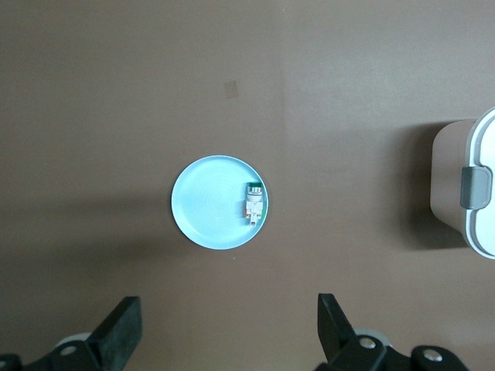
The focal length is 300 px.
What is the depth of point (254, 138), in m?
0.570
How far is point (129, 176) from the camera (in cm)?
57.7
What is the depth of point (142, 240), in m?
0.600
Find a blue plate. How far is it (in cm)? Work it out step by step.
Pixel: (209, 193)
Edge pixels: (220, 155), (220, 249)
Apparent size = 249 - 155 = 94 px
Actual size ≈ 18.3 cm
Depth = focal length * actual size / apparent size = 300 * 18.3 / 94 = 58.4 cm
